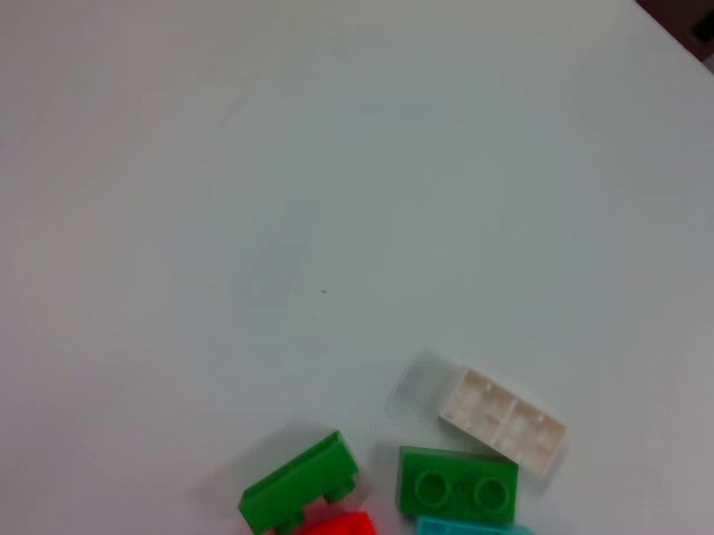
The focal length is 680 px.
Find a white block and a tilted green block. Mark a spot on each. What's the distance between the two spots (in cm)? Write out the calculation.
White block: at (503, 416), depth ≈ 18.2 cm
Tilted green block: at (300, 497), depth ≈ 17.5 cm
Difference in the image plane ≈ 5.7 cm
Depth difference = 18.2 − 17.5 = 0.7 cm
Straight-line distance = √(difference in the image plane² + depth difference²) = √(5.7² + 0.7²) = 5.7 cm
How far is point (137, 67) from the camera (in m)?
0.20
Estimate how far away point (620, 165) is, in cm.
20.1
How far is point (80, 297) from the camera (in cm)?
19.3
